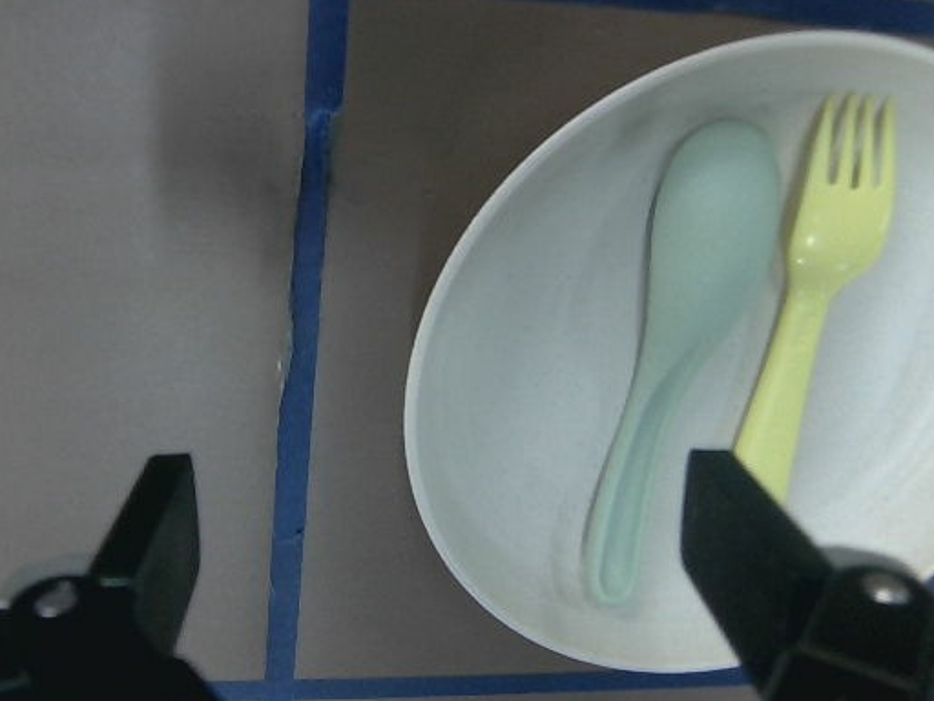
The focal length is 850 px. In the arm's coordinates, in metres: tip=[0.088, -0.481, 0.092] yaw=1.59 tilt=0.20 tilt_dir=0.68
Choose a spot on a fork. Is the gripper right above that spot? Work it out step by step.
Fork: at (847, 192)
Going straight down, the gripper lands at: (384, 291)
Gap right in the picture ≈ 0.124 m
Gap up in the picture ≈ 0.029 m
Picture right, in the arm's axes = (cos(yaw), sin(yaw)) = (cos(1.59), sin(1.59)) = (-0.019, 1.000)
Picture up, in the arm's axes = (-sin(yaw), cos(yaw)) = (-1.000, -0.019)
Move = gap right × picture right + gap up × picture up = 0.124 × (-0.019, 1.000) + 0.029 × (-1.000, -0.019) = (-0.031, 0.123) m
Goal = tip + move = (0.088, -0.481) + (-0.031, 0.123) = (0.057, -0.358) m
Distance to move = √((-0.031)² + 0.123²) = 0.127 m
Lined up (within 0.02 m)? 0.127 ≥ 0.02, so no
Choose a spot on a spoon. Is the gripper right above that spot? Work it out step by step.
Spoon: at (717, 201)
Going straight down, the gripper lands at: (384, 291)
Gap right in the picture ≈ 0.088 m
Gap up in the picture ≈ 0.027 m
Picture right, in the arm's axes = (cos(yaw), sin(yaw)) = (cos(1.59), sin(1.59)) = (-0.019, 1.000)
Picture up, in the arm's axes = (-sin(yaw), cos(yaw)) = (-1.000, -0.019)
Move = gap right × picture right + gap up × picture up = 0.088 × (-0.019, 1.000) + 0.027 × (-1.000, -0.019) = (-0.029, 0.087) m
Goal = tip + move = (0.088, -0.481) + (-0.029, 0.087) = (0.059, -0.394) m
Distance to move = √((-0.029)² + 0.087²) = 0.092 m
Lined up (within 0.02 m)? 0.092 ≥ 0.02, so no
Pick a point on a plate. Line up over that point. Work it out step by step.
Plate: at (528, 338)
Going straight down, the gripper lands at: (384, 291)
Gap right in the picture ≈ 0.042 m
Gap up in the picture ≈ -0.016 m
Picture right, in the arm's axes = (cos(yaw), sin(yaw)) = (cos(1.59), sin(1.59)) = (-0.019, 1.000)
Picture up, in the arm's axes = (-sin(yaw), cos(yaw)) = (-1.000, -0.019)
Move = gap right × picture right + gap up × picture up = 0.042 × (-0.019, 1.000) + (-0.016) × (-1.000, -0.019) = (0.015, 0.042) m
Goal = tip + move = (0.088, -0.481) + (0.015, 0.042) = (0.103, -0.439) m
Distance to move = √(0.015² + 0.042²) = 0.045 m
Lined up before moving (within 0.02 m)? 0.045 ≥ 0.02, so no
